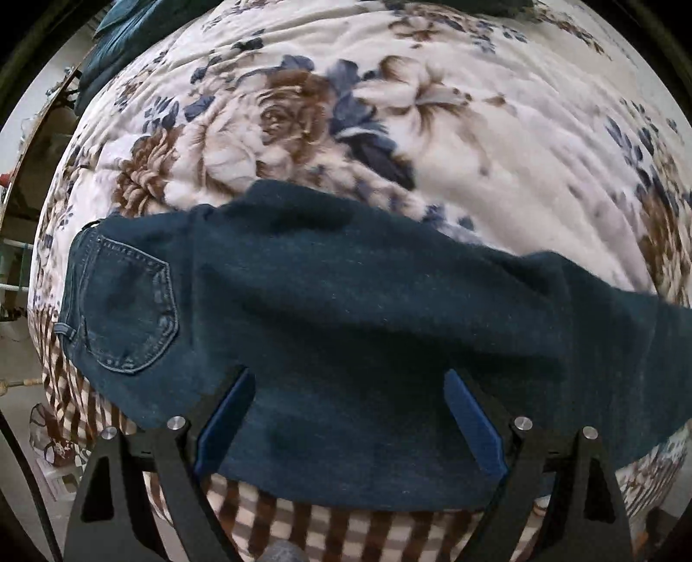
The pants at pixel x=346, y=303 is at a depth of 132 mm.
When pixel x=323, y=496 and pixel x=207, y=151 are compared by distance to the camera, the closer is pixel x=323, y=496.
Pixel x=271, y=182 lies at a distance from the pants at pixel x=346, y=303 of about 90 mm.
